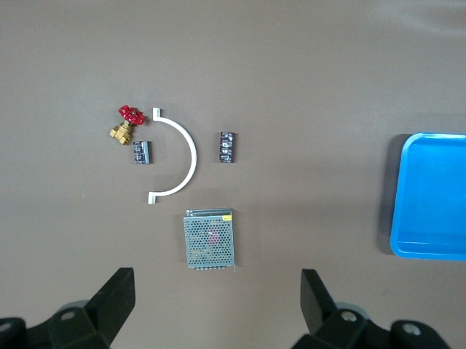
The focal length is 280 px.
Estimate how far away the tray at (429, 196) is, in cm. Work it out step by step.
Real size: about 26.6 cm
Opposite edges: (427, 133), (427, 259)
Size in pixels = 259 - 133 = 126 px
Depth = focal length * real size / size in pixels = 280 * 26.6 / 126 = 59.1 cm
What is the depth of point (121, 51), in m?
0.57
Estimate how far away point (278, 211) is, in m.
0.61
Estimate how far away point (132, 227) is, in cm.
62.0
